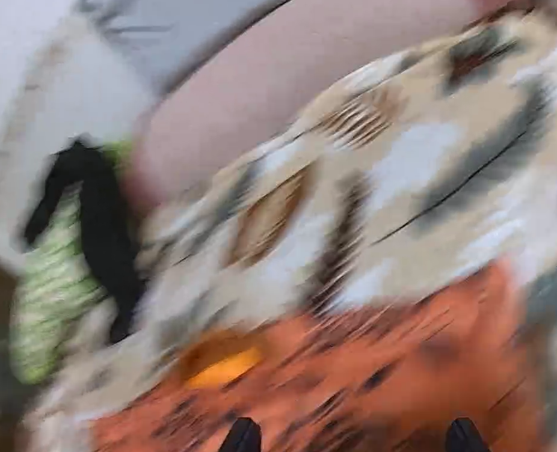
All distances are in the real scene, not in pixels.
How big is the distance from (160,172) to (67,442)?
1.722 feet

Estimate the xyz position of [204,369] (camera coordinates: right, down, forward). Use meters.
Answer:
(-0.072, 0.128, 0.318)

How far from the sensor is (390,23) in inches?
18.68

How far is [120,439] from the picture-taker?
0.343 metres

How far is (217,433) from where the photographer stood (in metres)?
0.245

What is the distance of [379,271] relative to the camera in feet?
0.927

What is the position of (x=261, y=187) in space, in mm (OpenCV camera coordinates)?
(-24, -55, 518)

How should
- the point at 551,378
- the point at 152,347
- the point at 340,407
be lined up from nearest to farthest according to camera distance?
the point at 551,378, the point at 340,407, the point at 152,347

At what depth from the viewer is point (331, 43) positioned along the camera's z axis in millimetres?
518

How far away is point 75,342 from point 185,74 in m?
0.607

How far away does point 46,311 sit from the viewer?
0.670 meters

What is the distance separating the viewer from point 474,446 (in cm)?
7.5

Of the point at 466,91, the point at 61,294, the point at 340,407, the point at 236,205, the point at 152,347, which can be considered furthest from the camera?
the point at 61,294

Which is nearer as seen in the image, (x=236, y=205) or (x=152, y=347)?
(x=152, y=347)

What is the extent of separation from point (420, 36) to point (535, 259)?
408 mm

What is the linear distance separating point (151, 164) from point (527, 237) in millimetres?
654

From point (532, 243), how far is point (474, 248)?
4.3 cm

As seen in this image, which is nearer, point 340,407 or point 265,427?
point 340,407

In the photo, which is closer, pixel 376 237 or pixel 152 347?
pixel 376 237

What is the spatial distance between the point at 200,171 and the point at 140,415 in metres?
0.429

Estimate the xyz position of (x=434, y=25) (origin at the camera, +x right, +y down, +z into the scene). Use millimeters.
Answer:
(200, -309, 450)

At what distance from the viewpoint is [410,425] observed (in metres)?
0.156

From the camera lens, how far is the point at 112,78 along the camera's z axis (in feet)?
2.763
